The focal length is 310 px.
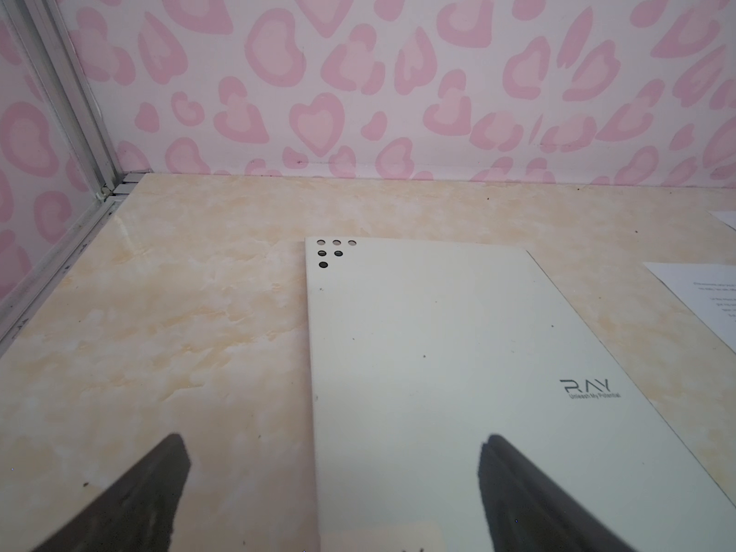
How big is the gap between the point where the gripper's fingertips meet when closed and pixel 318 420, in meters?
0.109

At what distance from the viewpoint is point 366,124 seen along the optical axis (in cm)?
42.2

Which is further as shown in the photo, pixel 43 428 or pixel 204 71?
pixel 204 71

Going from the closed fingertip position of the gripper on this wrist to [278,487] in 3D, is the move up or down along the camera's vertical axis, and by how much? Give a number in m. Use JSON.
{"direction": "down", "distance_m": 0.058}

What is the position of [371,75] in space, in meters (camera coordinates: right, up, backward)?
(0.002, 0.233, -0.387)

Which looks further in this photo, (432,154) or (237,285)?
(432,154)

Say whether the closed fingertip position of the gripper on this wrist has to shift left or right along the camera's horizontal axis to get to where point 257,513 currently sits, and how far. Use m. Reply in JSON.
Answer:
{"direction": "left", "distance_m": 0.046}

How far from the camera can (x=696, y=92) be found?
47.1 cm

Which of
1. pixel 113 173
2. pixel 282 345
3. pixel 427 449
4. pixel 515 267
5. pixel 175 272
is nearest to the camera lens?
pixel 427 449

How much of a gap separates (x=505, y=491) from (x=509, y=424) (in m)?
0.146

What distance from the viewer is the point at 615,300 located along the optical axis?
31.9cm

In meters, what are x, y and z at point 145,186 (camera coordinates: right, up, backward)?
(-0.277, 0.103, -0.353)

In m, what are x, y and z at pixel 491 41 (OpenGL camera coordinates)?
(0.143, 0.261, -0.388)

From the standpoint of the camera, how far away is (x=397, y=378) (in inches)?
8.84

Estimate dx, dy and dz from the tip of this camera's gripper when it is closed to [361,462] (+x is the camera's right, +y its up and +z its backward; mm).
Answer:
(7, -52, -89)

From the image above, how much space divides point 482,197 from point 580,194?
0.147 meters

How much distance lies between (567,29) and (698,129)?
0.272 meters

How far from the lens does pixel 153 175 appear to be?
0.372 m

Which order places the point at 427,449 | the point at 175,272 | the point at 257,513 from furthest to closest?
the point at 175,272 > the point at 427,449 > the point at 257,513

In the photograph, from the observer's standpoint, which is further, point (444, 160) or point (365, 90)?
point (444, 160)

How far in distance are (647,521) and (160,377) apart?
300 mm

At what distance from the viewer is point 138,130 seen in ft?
1.233

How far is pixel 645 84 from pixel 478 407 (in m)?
0.486

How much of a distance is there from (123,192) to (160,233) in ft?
0.451

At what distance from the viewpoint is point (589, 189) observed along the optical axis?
48.0 centimetres

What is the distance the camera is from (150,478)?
70mm

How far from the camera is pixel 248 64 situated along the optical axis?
1.163 ft
